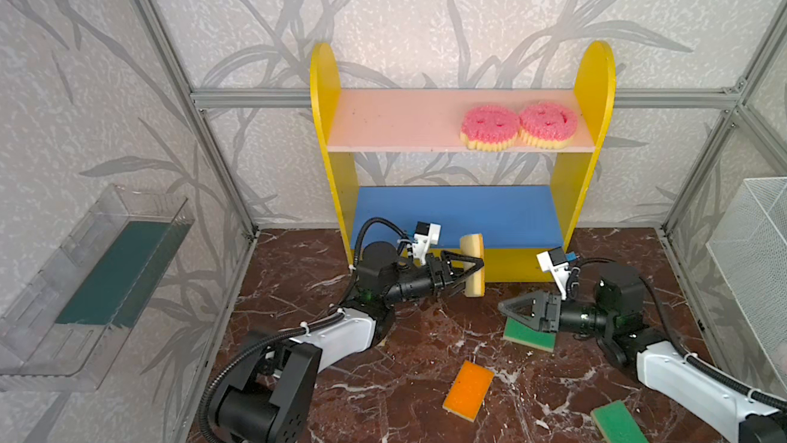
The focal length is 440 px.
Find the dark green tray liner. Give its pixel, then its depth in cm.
(133, 267), 66.1 cm
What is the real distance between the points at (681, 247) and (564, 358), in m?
0.55
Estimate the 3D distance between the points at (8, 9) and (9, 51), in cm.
5.5
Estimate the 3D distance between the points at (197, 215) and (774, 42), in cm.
127.4
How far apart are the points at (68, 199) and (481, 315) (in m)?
0.80
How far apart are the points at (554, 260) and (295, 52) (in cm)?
67.0
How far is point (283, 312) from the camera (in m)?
1.06
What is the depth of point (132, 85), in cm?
81.6
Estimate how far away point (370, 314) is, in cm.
71.2
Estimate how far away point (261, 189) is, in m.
1.18
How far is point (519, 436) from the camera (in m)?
0.87
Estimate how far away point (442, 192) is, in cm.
114.6
